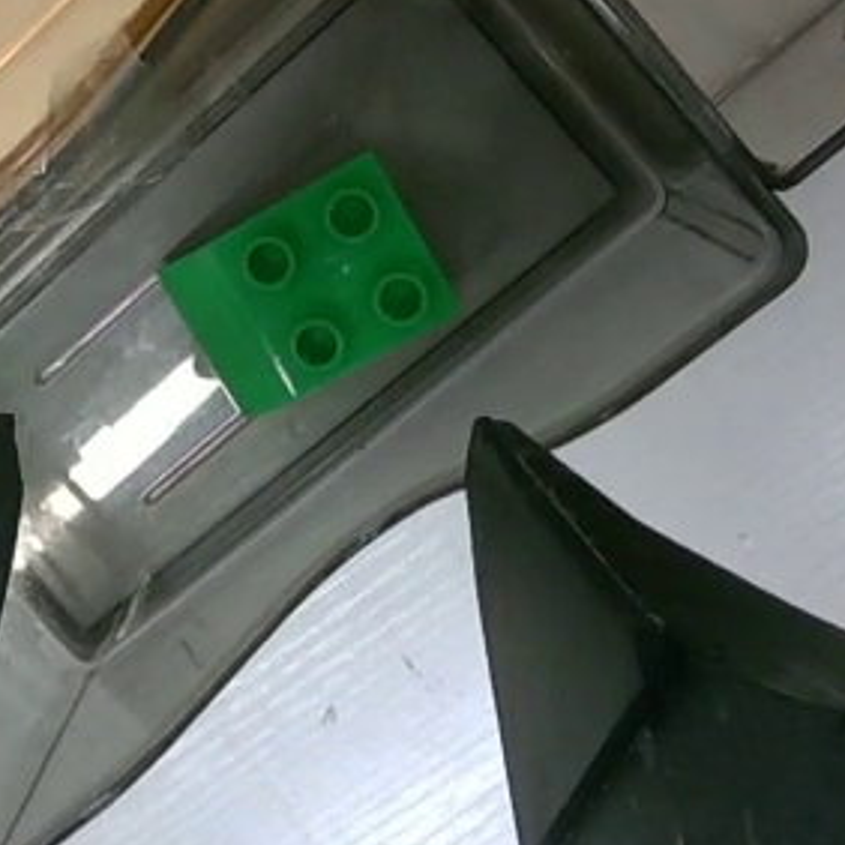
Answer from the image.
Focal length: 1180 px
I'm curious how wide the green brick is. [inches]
I'd estimate 1.2in.
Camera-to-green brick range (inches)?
Close to 7.9in.
